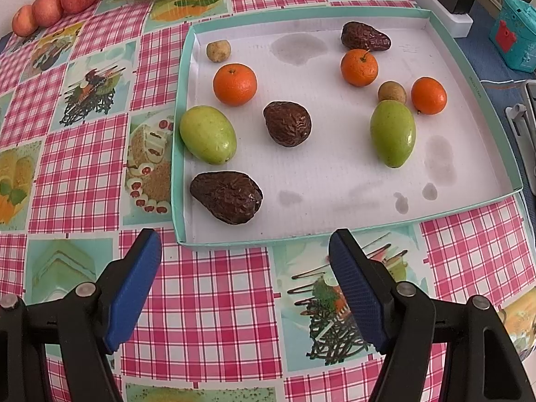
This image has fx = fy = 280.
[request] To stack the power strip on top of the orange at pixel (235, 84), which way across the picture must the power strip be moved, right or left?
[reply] Left
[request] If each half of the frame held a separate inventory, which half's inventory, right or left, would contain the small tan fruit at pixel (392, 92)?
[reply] Right
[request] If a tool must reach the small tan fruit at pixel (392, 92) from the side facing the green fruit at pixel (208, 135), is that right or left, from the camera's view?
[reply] Left
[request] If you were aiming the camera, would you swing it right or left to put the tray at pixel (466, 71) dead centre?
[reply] Right
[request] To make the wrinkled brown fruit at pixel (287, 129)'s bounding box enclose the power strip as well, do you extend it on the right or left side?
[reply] Right
